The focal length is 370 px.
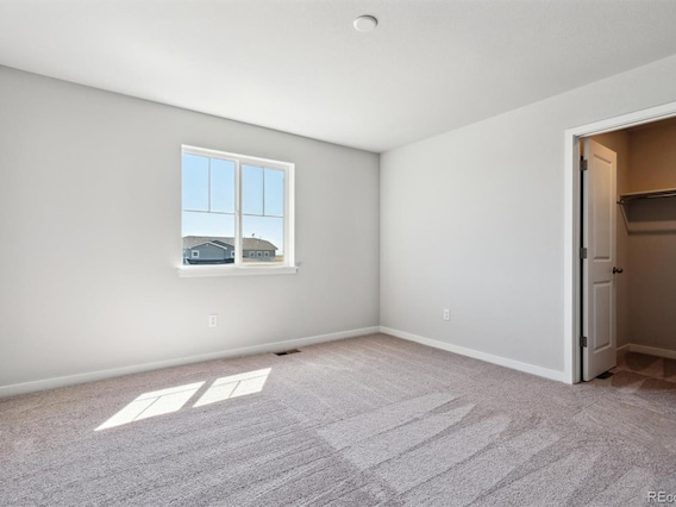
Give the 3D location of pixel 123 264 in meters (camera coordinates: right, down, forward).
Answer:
(-1.87, 0.10, 3.22)

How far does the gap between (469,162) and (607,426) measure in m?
2.61

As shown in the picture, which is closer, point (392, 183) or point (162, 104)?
point (162, 104)

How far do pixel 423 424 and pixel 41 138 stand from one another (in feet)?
11.5

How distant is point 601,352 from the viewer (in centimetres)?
325

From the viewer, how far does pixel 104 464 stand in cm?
192

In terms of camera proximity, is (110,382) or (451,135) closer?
(110,382)

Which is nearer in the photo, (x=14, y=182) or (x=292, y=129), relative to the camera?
(x=14, y=182)

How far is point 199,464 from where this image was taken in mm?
1912

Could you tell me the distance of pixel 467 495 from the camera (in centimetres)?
164

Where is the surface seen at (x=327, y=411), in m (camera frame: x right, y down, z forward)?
(-0.07, 1.09, 2.54)

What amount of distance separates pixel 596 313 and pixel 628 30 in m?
2.20

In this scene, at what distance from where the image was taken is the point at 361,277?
4867 millimetres

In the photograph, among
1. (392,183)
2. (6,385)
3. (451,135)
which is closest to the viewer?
(6,385)

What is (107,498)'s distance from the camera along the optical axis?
166 centimetres

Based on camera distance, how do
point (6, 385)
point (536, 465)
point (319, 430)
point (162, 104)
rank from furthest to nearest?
1. point (162, 104)
2. point (6, 385)
3. point (319, 430)
4. point (536, 465)

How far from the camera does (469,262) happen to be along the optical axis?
3889mm

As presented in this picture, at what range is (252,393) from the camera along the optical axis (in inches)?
113

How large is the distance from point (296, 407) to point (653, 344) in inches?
156

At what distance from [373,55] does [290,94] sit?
2.98ft

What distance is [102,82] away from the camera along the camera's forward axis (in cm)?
297

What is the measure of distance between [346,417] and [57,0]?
297 cm

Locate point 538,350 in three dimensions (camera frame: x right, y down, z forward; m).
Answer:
(1.81, 0.87, 3.27)
